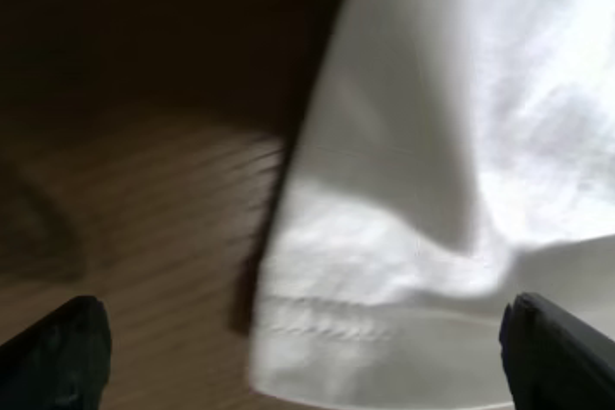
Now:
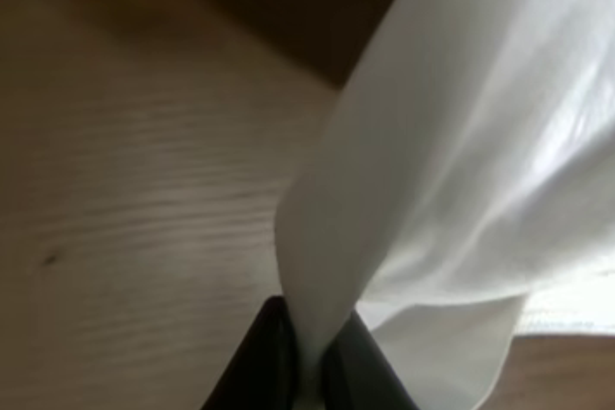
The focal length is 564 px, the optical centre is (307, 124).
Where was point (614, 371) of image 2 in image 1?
out of view
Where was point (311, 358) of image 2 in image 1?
on the gripper
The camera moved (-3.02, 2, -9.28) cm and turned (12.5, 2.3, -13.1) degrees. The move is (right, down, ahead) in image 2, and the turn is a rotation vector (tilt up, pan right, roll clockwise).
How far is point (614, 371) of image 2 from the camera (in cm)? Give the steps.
Match in image 1: out of view, so can't triangulate
Depth: about 23.3 cm
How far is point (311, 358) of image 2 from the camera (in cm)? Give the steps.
Match in image 1: it moves with the camera, so can't triangulate
Depth: about 7.9 cm
